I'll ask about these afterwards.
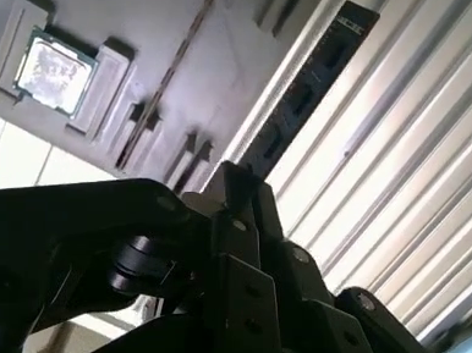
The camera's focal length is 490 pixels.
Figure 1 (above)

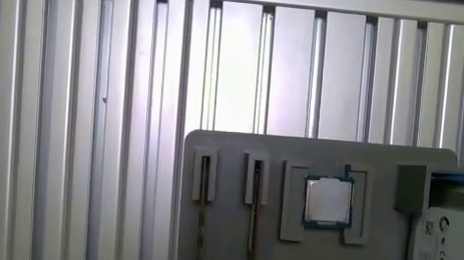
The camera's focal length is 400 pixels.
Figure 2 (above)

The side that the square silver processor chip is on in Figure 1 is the left.
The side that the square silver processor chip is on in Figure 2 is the right.
